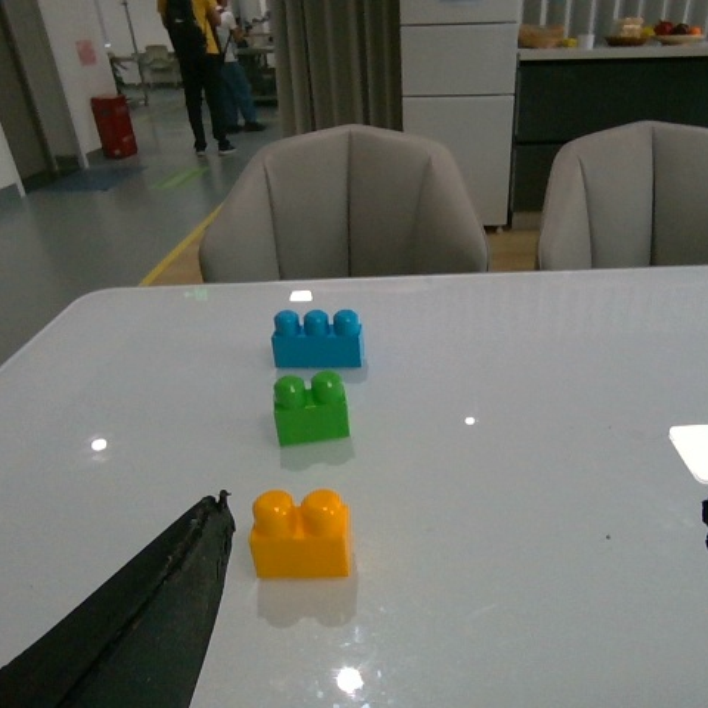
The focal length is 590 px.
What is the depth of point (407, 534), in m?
0.433
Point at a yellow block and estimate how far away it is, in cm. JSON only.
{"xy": [300, 533], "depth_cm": 37.6}
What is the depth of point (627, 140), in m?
0.962
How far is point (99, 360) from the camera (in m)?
0.691
